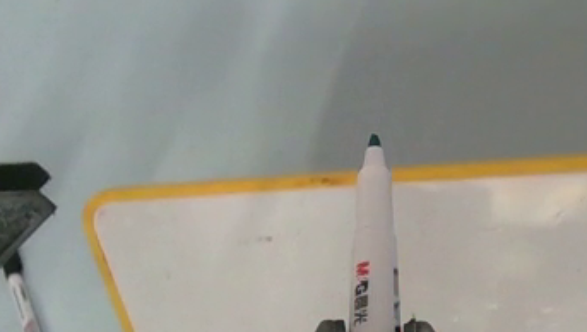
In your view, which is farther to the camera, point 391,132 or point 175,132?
point 175,132

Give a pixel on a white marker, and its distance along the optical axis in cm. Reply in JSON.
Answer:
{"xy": [372, 238], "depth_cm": 15.0}

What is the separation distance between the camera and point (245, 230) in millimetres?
336

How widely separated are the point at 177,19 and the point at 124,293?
0.327m

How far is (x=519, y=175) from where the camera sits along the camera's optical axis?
0.280 m

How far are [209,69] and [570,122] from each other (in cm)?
28.7

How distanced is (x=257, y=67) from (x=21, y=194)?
0.918 feet

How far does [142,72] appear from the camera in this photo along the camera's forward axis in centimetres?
63.6

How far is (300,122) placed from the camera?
0.552 meters

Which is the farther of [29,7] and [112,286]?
[29,7]

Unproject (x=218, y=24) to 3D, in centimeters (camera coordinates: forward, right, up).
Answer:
(62.7, -5.9, 11.3)

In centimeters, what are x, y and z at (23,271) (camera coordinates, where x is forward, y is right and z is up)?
(59.3, -20.7, -8.3)

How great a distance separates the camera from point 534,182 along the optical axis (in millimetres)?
279

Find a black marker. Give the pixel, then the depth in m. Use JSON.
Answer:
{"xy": [29, 324], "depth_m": 0.560}

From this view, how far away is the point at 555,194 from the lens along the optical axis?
278 millimetres

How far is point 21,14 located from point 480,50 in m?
0.436

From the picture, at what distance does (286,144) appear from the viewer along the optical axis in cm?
54.8

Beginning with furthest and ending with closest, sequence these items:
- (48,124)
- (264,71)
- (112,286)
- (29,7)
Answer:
(29,7), (48,124), (264,71), (112,286)

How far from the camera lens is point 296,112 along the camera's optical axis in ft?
1.831
